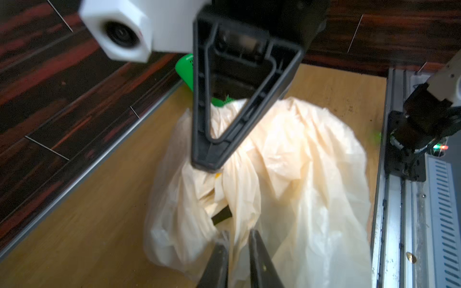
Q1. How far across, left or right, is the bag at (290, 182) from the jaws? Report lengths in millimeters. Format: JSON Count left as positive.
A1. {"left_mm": -30}

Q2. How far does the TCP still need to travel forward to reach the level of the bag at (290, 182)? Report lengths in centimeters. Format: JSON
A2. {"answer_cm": 1.0}

